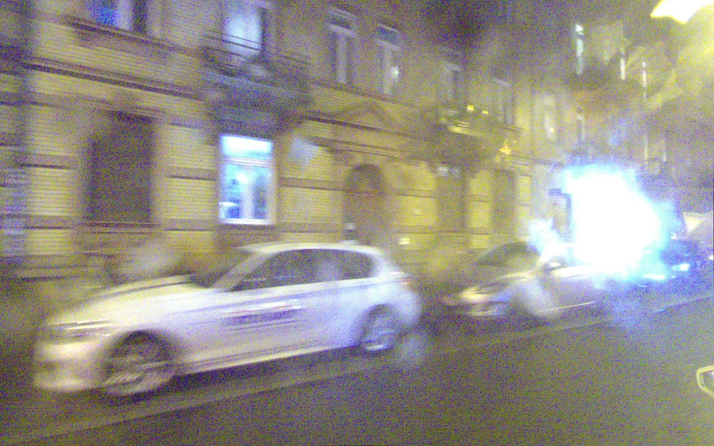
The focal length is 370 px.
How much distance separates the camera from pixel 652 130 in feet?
63.6

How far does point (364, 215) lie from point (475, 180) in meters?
4.44

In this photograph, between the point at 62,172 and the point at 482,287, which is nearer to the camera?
the point at 482,287

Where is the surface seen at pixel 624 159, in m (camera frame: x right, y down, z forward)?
(12.84, -3.08, 17.78)

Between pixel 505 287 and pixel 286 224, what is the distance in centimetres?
514

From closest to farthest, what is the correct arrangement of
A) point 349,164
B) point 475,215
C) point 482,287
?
point 482,287, point 349,164, point 475,215

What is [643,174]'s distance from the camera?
59.1 ft

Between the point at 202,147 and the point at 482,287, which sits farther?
the point at 202,147

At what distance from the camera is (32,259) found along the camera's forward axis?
646 cm

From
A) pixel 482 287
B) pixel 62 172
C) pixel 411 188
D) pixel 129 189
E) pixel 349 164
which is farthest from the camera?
pixel 411 188

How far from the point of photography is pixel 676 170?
21.1 metres

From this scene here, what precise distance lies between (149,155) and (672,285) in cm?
1388

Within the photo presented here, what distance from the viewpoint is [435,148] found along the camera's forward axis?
11.1 meters

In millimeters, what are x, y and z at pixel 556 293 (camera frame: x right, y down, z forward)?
(3593, 1180, 6684)

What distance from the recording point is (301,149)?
9.17m

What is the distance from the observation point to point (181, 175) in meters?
7.76

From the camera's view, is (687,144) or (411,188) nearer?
(411,188)

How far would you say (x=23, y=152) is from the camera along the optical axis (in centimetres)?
640

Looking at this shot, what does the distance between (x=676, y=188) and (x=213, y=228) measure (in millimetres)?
25024

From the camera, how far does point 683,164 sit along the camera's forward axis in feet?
72.9

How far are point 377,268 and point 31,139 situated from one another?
21.7 ft

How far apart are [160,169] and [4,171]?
2.39 m

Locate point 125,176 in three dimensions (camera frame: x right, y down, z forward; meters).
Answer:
(-4.71, -0.95, 7.37)
